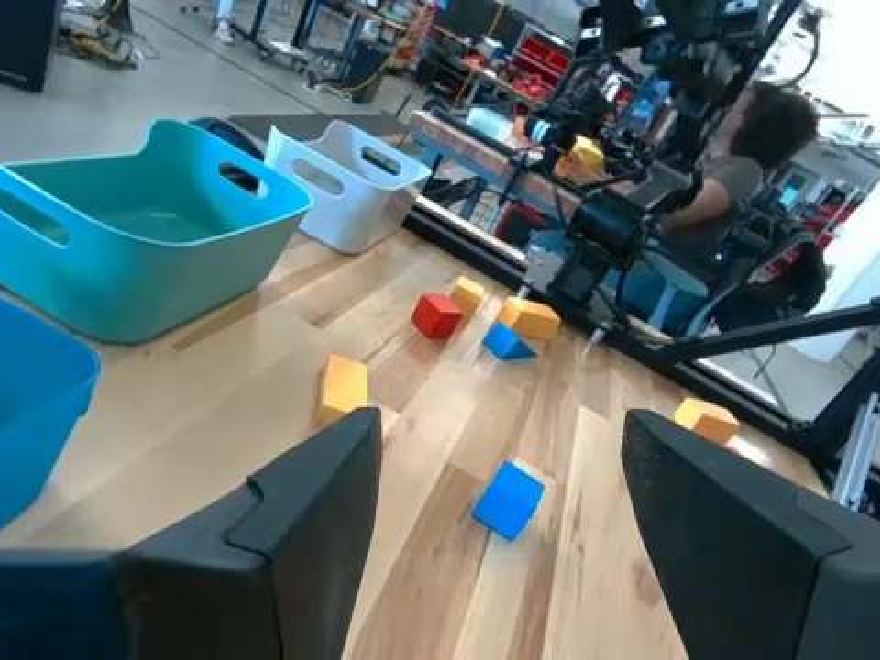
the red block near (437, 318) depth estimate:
0.53 metres.
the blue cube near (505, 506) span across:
0.03 metres.
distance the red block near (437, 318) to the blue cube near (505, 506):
0.22 metres.
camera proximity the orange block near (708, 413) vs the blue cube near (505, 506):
The blue cube.
